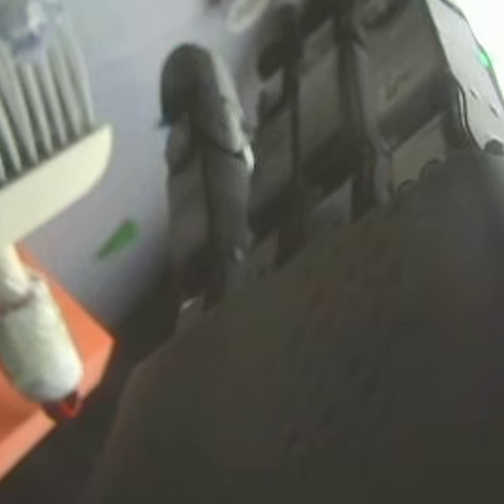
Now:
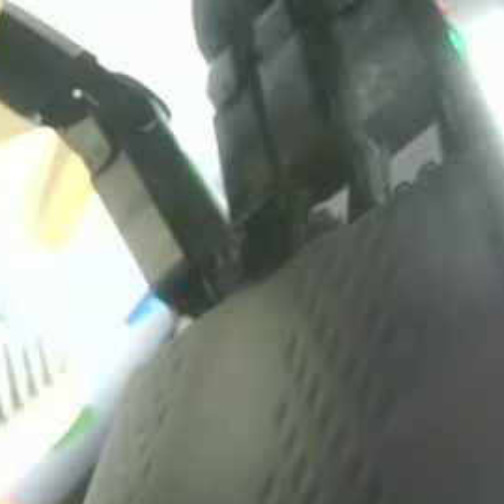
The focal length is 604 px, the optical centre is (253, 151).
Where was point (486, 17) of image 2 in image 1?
out of view
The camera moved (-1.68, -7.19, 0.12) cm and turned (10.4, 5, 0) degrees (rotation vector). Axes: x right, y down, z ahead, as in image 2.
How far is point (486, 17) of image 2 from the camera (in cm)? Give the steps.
In image 1: out of view, so can't triangulate
Depth by eye ≈ 34.3 cm
